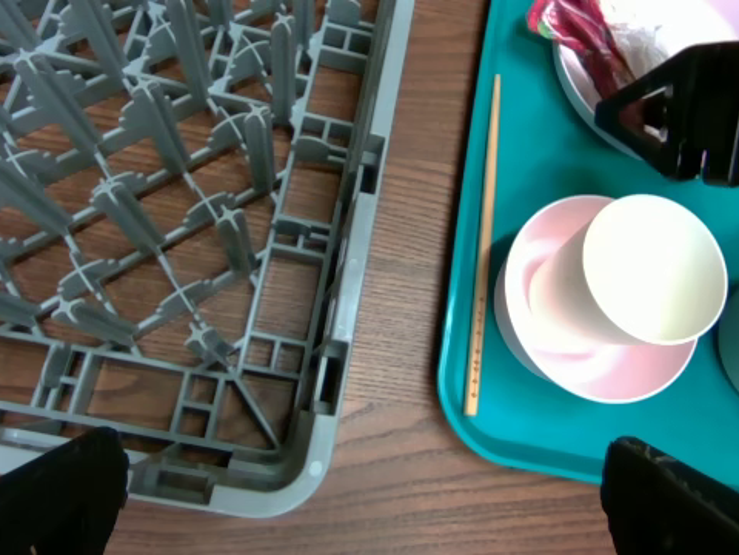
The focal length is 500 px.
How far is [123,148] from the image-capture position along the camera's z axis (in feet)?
1.003

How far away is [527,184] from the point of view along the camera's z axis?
34.6 cm

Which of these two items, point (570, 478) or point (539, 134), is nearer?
point (570, 478)

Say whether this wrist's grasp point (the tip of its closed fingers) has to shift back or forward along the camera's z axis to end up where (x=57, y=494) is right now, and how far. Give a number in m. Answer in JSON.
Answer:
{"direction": "back", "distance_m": 0.021}

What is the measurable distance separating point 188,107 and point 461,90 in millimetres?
187

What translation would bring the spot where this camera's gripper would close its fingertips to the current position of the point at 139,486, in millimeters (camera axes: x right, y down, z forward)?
(-82, 42, 85)

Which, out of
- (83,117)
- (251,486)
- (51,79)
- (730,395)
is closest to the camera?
(251,486)

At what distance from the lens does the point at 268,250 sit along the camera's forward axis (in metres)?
0.292

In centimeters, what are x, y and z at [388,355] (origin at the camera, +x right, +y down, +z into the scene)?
(1.2, 4.7, 30.4)

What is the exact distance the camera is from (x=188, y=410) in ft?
0.878

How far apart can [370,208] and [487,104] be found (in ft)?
0.609

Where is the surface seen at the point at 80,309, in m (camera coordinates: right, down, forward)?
(-0.117, 0.013, 0.200)

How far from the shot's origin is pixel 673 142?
0.261 meters

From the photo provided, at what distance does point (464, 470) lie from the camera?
0.965 ft

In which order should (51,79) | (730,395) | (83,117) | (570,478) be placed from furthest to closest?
(730,395), (570,478), (83,117), (51,79)

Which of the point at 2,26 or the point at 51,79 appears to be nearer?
the point at 51,79

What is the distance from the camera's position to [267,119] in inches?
9.20

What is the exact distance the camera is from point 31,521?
0.069 meters

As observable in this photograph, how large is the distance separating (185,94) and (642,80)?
0.268 meters

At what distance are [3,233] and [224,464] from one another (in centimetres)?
18.1

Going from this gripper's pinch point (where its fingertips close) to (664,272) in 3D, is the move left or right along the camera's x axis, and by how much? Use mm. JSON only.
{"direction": "right", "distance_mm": 146}

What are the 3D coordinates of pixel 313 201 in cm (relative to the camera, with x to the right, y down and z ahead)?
(-3.5, -4.8, 31.5)

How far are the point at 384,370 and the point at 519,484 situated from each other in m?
0.105

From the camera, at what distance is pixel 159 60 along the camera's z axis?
1.031ft

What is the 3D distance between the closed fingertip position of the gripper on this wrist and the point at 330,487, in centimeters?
20.5

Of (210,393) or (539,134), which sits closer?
(210,393)

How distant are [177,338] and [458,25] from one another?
11.72 inches
